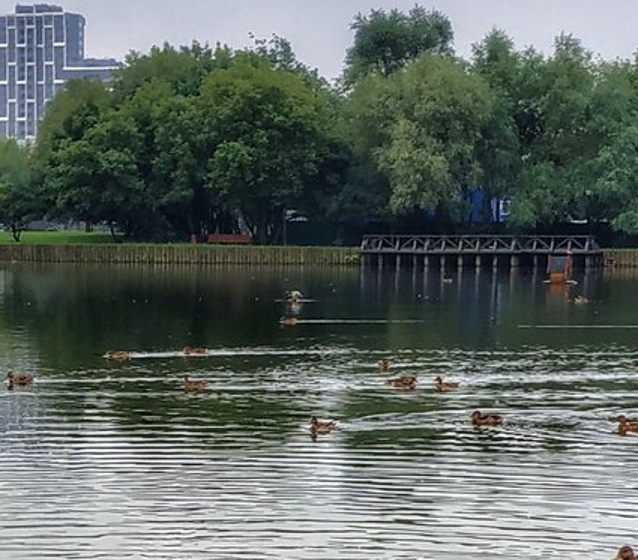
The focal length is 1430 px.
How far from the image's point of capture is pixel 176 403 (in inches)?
1125

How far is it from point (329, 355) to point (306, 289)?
27.8 metres

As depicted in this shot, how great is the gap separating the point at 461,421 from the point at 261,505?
345 inches

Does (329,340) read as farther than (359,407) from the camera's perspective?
Yes

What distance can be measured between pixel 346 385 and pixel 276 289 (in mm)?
33571

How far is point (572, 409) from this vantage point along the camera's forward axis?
29.1m

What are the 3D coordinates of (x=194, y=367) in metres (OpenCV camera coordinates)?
(-3.02, 2.11, 34.59)

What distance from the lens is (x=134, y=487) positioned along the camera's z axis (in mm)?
19950

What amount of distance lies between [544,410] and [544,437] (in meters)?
3.49

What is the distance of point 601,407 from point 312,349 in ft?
38.3

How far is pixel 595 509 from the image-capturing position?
19419 millimetres

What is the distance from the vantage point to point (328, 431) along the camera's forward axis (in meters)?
25.2

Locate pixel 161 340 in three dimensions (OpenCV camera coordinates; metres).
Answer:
(-4.52, 1.72, 40.86)

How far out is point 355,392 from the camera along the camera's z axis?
30793mm

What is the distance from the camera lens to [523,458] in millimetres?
23177

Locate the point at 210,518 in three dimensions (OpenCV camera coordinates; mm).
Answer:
(-1370, 3039, 18053)

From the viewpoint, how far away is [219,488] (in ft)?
65.9

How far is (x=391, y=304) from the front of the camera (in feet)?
187

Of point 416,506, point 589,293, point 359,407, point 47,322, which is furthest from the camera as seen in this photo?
point 589,293

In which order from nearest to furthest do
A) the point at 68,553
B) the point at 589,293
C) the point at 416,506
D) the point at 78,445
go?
the point at 68,553 < the point at 416,506 < the point at 78,445 < the point at 589,293

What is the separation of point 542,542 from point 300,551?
301cm

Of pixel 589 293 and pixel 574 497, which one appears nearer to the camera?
pixel 574 497
